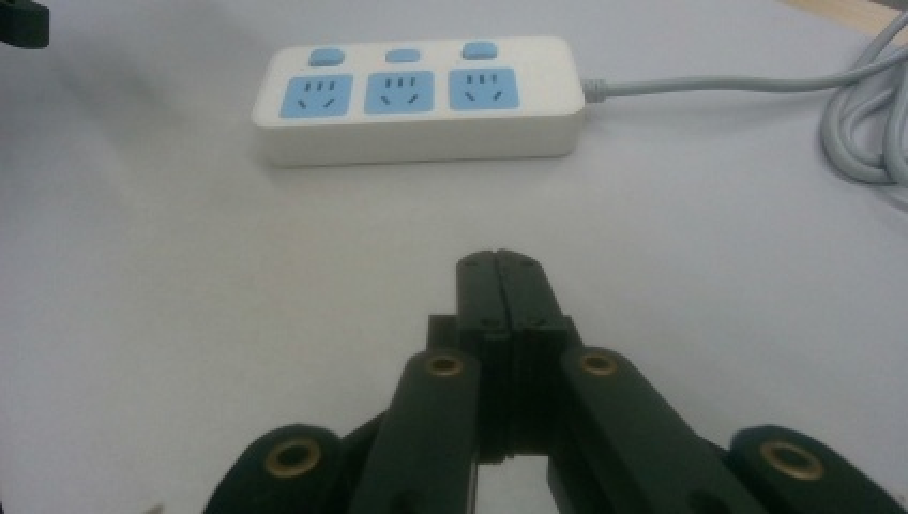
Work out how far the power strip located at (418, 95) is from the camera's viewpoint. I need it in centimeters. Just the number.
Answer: 23.4
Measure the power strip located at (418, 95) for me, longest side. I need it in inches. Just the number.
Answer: 6.5
